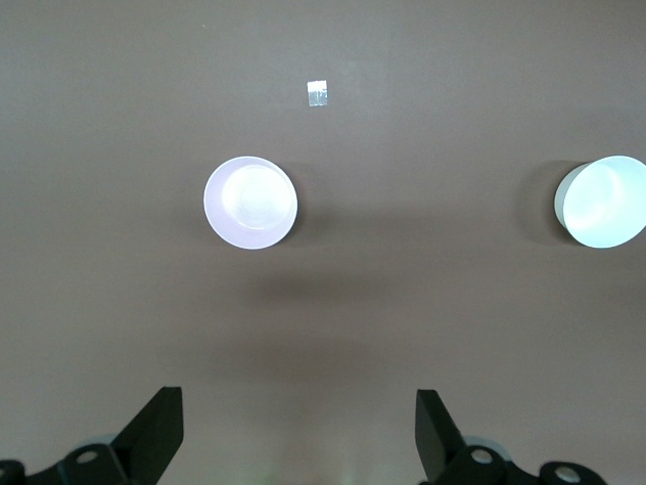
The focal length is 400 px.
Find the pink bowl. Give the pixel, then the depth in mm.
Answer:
(250, 203), 553 mm

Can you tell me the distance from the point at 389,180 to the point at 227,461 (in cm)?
54.0

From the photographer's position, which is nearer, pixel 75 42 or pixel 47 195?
pixel 75 42

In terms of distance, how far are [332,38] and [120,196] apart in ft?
1.173

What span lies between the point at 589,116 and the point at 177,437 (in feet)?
1.947

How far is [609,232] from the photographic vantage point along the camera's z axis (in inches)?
20.70

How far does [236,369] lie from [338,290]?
209 millimetres

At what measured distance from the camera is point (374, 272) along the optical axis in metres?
0.575

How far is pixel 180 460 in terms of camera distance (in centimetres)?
67.2

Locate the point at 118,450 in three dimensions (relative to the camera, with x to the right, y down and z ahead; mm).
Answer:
(-58, 59, 112)

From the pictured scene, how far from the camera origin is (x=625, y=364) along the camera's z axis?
1.975 ft

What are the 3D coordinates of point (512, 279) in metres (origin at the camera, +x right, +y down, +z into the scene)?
(0.277, 0.055, 0.573)

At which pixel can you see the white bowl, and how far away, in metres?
(601, 200), 0.531 metres

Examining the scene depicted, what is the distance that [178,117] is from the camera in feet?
1.724

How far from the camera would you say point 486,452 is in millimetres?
103

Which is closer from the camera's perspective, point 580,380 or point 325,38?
point 325,38

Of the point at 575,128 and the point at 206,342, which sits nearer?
the point at 575,128

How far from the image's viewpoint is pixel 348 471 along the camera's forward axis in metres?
0.667

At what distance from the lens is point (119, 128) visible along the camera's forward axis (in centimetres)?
53.0
